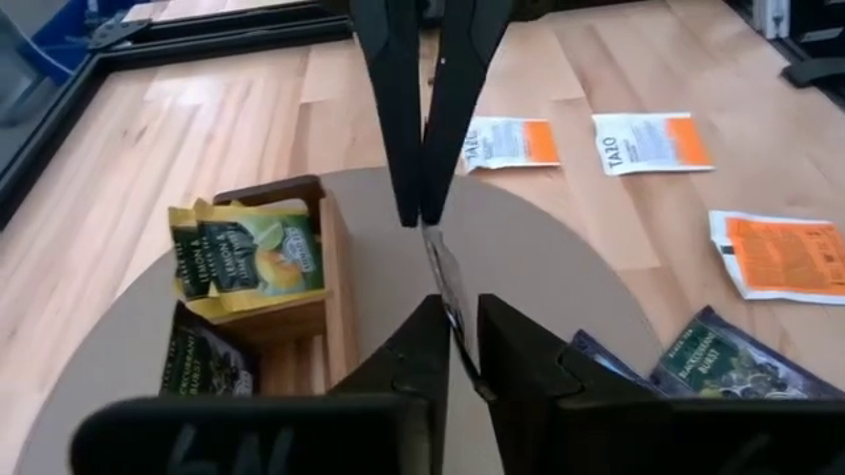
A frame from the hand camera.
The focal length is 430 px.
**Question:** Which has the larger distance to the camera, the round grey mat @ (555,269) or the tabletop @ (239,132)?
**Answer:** The tabletop is the more distant one.

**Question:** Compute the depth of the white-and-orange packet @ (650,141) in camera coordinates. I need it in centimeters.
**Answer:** Depth: 35.1 cm.

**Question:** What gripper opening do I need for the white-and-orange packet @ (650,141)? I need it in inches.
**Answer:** My estimate is 3.4 in.

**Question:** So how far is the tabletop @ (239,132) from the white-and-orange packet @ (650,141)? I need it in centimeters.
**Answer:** 37.5 cm or so.

